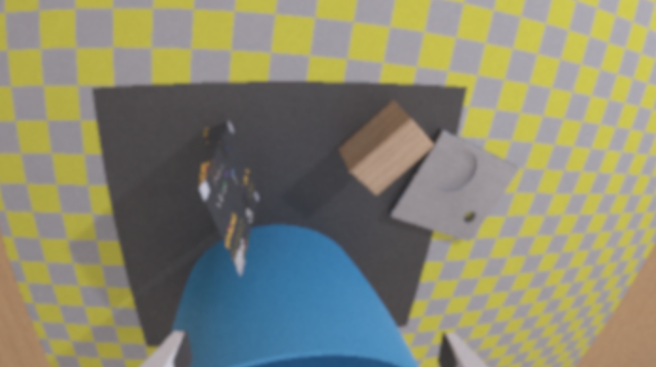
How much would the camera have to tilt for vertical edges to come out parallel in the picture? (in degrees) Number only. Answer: 57
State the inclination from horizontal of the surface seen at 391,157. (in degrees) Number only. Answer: 0
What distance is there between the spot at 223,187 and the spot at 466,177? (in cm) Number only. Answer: 22
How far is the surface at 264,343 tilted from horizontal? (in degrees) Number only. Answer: 88
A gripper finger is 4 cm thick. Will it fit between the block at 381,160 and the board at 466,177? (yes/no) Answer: No
